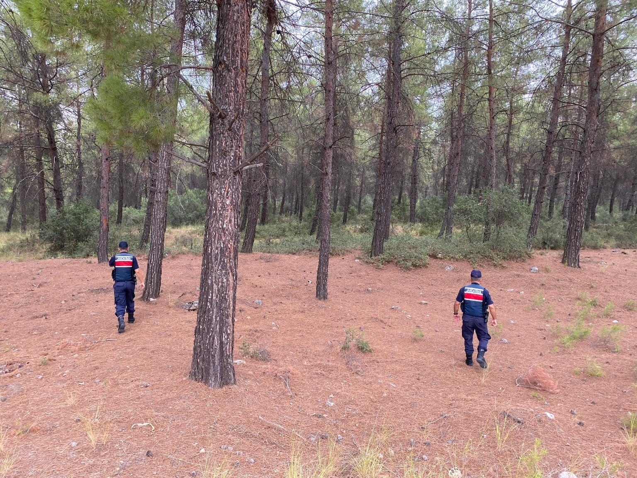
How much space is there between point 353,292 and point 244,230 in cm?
1572

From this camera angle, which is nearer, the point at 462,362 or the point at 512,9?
the point at 462,362

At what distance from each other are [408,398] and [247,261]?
28.8ft

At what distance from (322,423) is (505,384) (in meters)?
2.68

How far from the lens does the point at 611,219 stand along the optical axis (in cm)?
2547

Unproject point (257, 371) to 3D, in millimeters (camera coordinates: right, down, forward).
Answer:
(-837, 1830, 4508)

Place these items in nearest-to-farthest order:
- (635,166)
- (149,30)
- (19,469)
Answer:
(19,469) < (149,30) < (635,166)

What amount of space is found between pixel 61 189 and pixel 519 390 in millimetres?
18117

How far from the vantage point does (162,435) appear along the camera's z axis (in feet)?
9.73

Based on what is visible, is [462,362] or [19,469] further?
[462,362]

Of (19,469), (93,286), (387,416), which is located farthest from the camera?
(93,286)

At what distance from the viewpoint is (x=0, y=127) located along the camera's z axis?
43.4 feet

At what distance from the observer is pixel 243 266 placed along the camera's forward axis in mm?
11266

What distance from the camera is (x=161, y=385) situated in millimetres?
3861

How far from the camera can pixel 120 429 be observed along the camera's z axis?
2.99 metres

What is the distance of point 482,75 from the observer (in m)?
11.0

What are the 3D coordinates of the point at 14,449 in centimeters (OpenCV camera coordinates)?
(-245, 169, 264)

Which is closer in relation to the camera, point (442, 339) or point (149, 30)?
point (149, 30)

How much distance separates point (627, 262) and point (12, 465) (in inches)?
663

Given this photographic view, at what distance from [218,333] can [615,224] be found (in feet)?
92.8

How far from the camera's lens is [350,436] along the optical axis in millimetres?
3324

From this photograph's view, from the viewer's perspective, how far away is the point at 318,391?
4.25 meters

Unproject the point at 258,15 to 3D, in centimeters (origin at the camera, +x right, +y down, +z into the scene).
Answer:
(-116, -428, 629)
